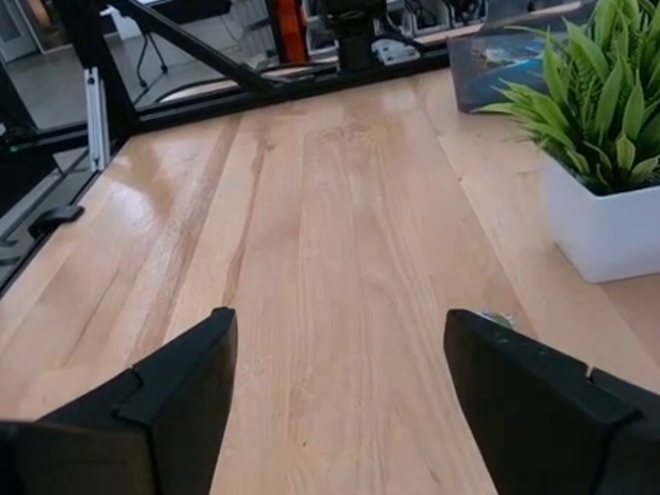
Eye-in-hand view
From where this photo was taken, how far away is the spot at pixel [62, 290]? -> 39.6 cm
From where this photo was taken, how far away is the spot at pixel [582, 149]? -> 25.1 cm
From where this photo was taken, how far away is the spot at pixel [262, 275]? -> 36.0 cm
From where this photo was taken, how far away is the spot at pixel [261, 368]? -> 28.5 cm
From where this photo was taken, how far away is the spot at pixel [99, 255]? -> 43.2 cm
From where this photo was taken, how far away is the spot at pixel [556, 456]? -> 7.1 cm
